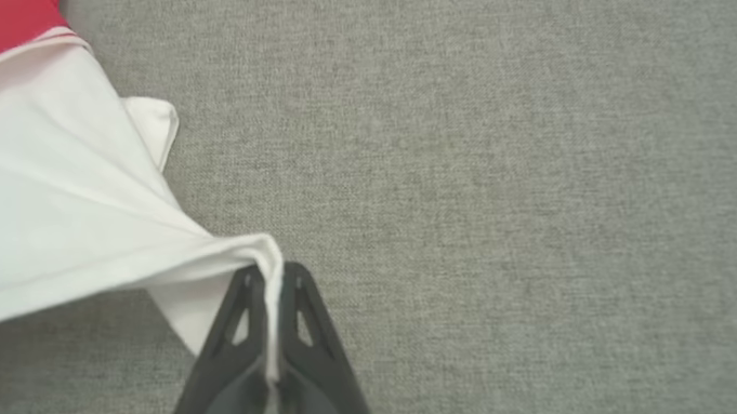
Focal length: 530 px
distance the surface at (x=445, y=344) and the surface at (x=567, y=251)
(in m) It's about 0.046 metres.
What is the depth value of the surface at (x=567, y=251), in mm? Looks like 164 millimetres.
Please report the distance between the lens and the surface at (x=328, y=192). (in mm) 166 millimetres, roughly.
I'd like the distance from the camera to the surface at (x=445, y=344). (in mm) The surface at (x=445, y=344) sits about 148 millimetres away.
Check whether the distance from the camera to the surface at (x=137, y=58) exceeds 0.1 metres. yes
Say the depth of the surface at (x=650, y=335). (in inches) Around 6.1 inches.
